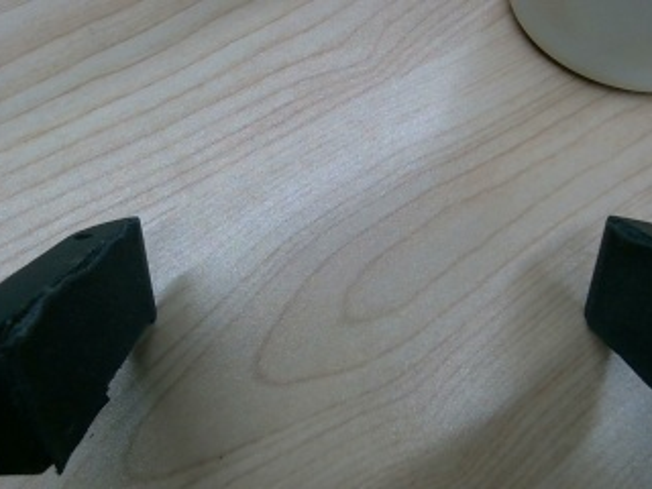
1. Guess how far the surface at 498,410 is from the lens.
Roughly 9.0 cm
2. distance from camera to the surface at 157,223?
Roughly 10.6 cm
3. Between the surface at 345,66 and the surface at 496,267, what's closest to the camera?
The surface at 496,267
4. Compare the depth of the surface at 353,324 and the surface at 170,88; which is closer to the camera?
The surface at 353,324
